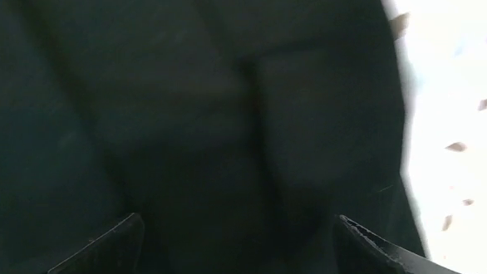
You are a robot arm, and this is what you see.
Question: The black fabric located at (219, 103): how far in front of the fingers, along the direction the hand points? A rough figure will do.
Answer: 4 cm

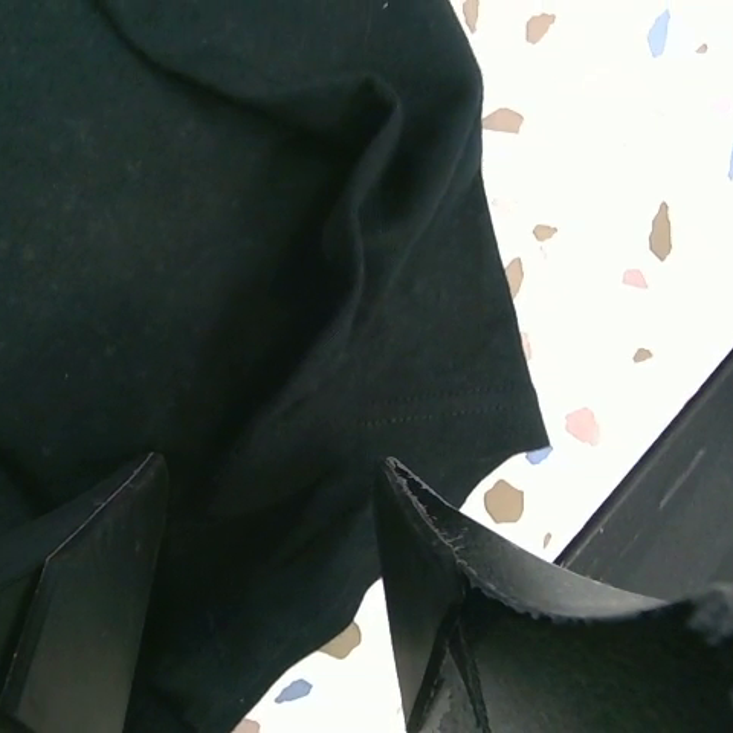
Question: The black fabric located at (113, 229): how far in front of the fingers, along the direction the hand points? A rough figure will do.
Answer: 4 cm

